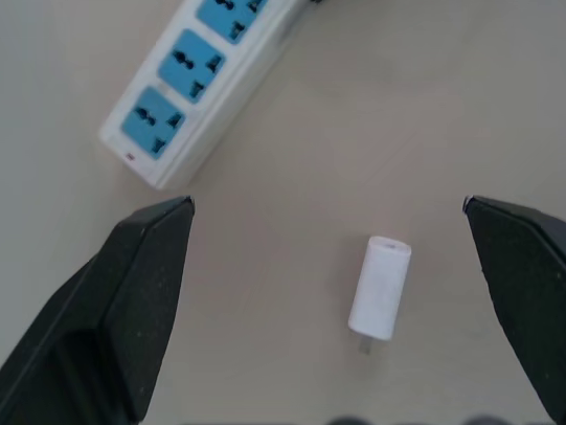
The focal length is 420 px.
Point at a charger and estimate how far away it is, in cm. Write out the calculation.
Location: (380, 287)
Edge pixels: (356, 289), (400, 300)
Size in pixels = √((400 - 356)² + (300 - 289)²) = 45 px
Actual size ≈ 2.2 cm
Depth = focal length · actual size / size in pixels = 420 · 2.2 / 45 = 20.5 cm
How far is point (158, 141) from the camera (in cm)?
23.6
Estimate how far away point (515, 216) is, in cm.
8.0
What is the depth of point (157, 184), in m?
0.239
